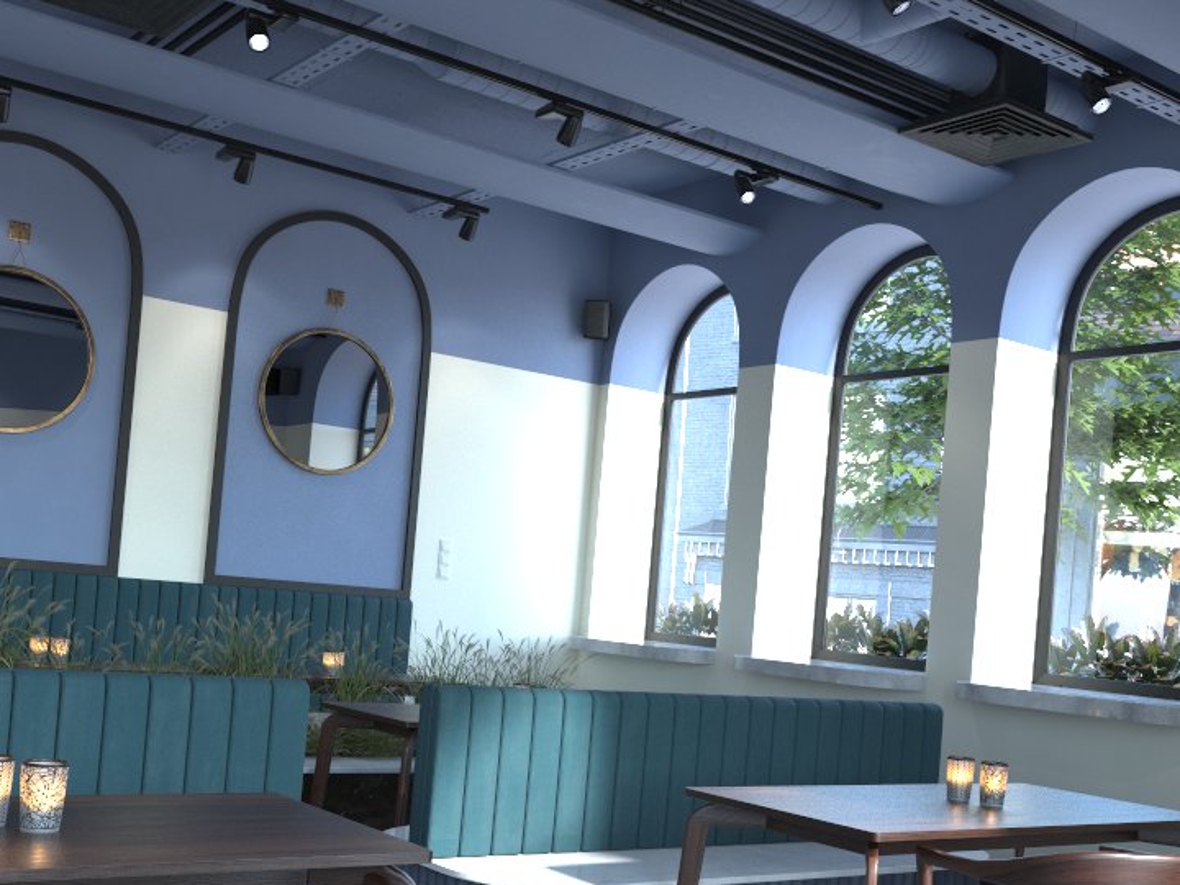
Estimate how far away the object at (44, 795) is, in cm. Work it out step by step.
Edge pixels: (45, 758), (39, 832)
Physical size ~ 12.8 cm
Size in pixels = sqrt((45 - 39)**2 + (832 - 758)**2) = 74 px
Focal length ~ 1450 px
Depth = focal length * physical size / size in pixels = 1450 * 12.8 / 74 = 250.8 cm
